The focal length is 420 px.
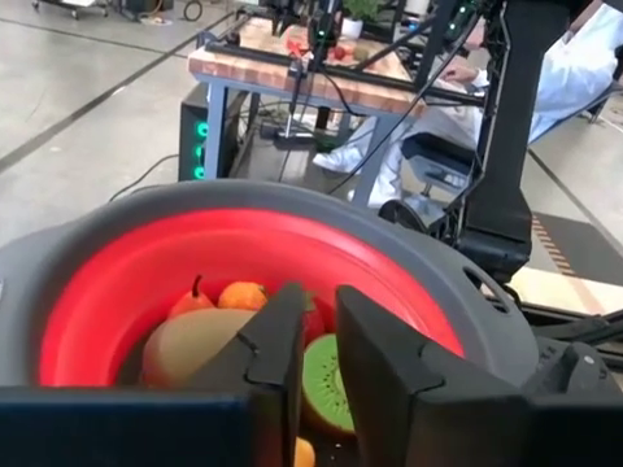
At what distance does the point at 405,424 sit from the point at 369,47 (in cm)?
202.0

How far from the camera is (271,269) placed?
255mm

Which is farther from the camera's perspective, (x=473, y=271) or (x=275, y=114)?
(x=275, y=114)

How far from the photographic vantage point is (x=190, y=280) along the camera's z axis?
0.786 feet

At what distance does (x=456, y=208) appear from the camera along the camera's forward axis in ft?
1.463

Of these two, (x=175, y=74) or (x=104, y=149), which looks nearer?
(x=104, y=149)

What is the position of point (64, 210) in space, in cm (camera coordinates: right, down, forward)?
(-115.1, -10.6, 187.1)

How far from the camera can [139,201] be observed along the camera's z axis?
213 millimetres

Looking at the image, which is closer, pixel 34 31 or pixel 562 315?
pixel 562 315

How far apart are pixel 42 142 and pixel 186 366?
270.3 cm

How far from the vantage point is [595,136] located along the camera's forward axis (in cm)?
479.0

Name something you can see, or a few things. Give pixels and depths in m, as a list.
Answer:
- brown kiwi (195, 350): 0.182 m
- green kiwi slice (325, 376): 0.205 m
- orange fruit (243, 297): 0.235 m

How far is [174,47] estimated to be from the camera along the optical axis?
444.0cm

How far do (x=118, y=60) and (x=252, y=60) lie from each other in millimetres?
2987

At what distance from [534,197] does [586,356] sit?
3217 millimetres

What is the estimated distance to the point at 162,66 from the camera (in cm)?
383.5

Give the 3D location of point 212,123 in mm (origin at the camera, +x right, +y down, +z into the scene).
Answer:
(-349, -383, 1451)

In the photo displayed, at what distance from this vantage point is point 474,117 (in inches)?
74.13
